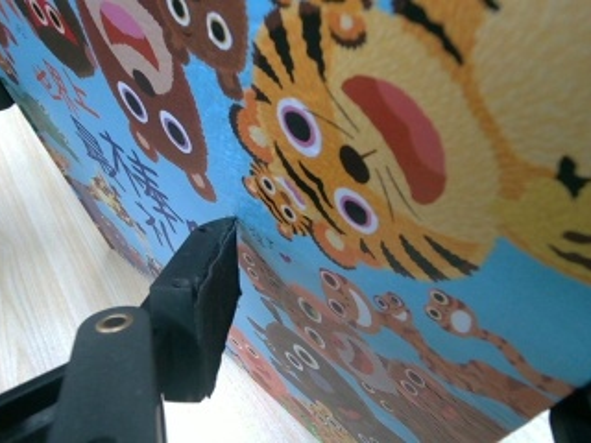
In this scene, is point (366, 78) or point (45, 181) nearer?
point (366, 78)

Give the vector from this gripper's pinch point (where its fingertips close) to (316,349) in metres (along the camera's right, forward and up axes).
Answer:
(-0.004, 0.016, -0.035)

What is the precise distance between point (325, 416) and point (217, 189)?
13.9 centimetres

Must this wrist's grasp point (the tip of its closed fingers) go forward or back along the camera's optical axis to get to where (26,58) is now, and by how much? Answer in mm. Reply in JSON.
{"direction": "forward", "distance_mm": 53}

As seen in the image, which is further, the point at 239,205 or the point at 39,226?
the point at 39,226

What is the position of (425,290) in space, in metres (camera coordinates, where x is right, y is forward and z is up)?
(0.021, 0.065, -0.011)

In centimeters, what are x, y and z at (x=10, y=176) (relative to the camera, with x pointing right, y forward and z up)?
(-27.7, 39.3, 4.4)

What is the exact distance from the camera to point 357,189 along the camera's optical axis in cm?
6.1

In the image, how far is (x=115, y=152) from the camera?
0.16m

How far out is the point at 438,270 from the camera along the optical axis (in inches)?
2.35

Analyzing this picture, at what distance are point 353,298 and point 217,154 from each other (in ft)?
0.14

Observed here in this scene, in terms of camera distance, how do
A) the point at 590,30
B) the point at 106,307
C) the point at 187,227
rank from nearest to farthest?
1. the point at 590,30
2. the point at 187,227
3. the point at 106,307

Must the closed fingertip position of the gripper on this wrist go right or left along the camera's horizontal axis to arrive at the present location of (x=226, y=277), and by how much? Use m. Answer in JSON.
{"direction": "left", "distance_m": 0.026}

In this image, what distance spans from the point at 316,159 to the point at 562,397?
0.05 meters

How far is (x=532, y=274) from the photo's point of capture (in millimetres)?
48

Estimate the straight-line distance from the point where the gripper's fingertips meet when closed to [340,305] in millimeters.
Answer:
26

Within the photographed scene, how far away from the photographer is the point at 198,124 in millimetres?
83

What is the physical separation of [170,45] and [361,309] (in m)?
0.06

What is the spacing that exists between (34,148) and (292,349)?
1.268 ft

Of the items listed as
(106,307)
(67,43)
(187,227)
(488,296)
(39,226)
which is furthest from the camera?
(39,226)

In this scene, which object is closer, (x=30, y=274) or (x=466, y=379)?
(x=466, y=379)

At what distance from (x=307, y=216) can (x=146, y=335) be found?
0.112 ft

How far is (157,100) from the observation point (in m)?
0.09

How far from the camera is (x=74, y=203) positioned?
0.36 meters

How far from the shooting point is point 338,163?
0.06m

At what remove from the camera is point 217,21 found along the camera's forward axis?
0.06 m

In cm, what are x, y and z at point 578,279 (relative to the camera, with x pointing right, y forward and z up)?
(3.2, 4.4, -0.7)
